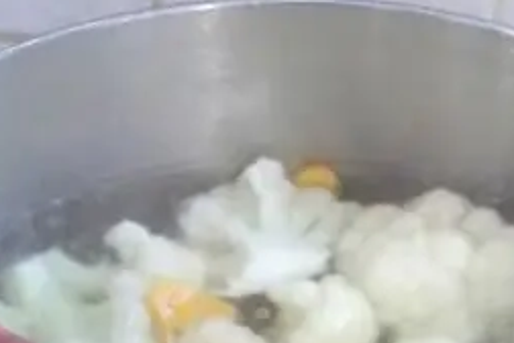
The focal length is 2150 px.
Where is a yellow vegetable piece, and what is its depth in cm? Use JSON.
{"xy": [180, 309], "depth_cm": 54.1}
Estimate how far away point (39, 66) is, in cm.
52.0
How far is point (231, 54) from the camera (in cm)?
53.7
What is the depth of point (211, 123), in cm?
56.0
